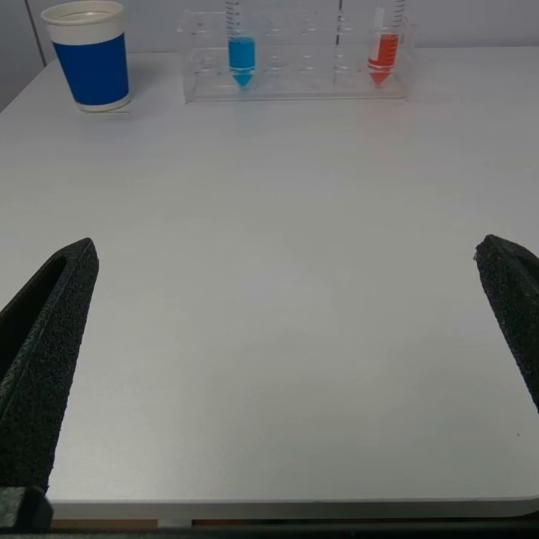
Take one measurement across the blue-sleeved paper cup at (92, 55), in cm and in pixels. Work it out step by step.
True span: about 6.3 cm
Edges: (58, 59), (125, 52)
Span in pixels = sqrt((125 - 58)^2 + (59 - 52)^2) = 67 px
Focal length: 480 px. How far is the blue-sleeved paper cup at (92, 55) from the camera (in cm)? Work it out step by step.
Distance from the camera = focal length * true span / span in pixels = 480 * 6.3 / 67 = 45.1 cm
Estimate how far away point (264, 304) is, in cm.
29.2
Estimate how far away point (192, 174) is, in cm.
40.8
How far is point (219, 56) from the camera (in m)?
0.518
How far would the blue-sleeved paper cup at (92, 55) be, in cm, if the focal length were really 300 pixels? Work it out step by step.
Distance from the camera = focal length * true span / span in pixels = 300 * 6.3 / 67 = 28.2 cm
